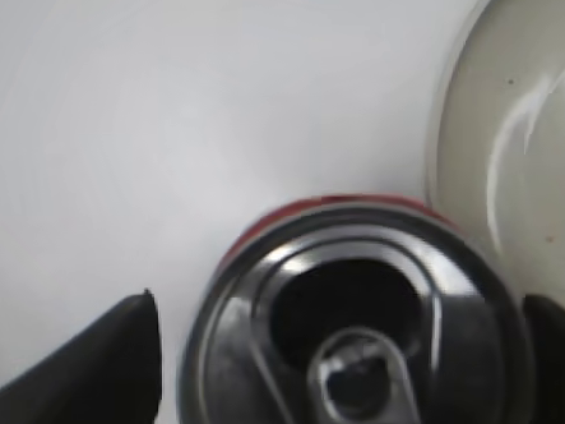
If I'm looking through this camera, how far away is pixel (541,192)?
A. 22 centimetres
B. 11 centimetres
A. 22 centimetres
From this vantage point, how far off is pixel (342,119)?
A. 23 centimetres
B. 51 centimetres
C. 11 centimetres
A. 23 centimetres
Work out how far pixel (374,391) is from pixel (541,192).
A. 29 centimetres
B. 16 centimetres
B. 16 centimetres
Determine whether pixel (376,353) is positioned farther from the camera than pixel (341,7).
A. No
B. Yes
A. No
